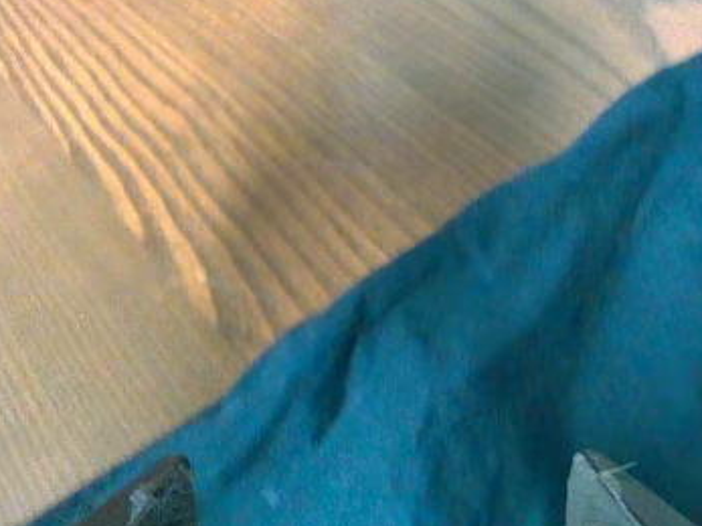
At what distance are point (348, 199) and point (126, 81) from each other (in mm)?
152

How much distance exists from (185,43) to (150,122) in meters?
0.055

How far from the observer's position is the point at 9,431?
0.263 m

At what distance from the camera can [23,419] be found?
0.265m

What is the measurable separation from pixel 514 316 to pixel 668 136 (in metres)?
0.103

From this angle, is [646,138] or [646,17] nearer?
[646,138]

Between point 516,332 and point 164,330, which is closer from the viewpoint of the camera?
point 516,332

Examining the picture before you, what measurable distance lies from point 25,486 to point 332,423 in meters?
0.120

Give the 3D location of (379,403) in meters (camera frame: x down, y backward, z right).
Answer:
(0.051, -0.237, 0.011)

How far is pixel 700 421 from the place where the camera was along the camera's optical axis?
0.695 feet

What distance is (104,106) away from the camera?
1.141ft

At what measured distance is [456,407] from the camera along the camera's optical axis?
0.230 meters

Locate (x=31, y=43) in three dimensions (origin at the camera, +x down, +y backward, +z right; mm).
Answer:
(-127, -386, -185)

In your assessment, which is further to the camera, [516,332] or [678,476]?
[516,332]

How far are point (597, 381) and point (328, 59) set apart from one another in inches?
8.03

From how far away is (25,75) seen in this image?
1.223ft

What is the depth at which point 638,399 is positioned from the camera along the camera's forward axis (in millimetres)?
219

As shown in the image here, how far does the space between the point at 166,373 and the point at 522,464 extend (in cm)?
14.0

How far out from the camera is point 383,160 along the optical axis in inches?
11.57

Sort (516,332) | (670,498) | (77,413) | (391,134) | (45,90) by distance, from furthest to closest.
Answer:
(45,90), (391,134), (77,413), (516,332), (670,498)

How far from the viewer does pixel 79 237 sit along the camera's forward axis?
1.006ft

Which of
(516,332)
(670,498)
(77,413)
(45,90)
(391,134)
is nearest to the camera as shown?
(670,498)

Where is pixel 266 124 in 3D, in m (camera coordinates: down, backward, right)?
(-0.067, -0.319, -0.040)
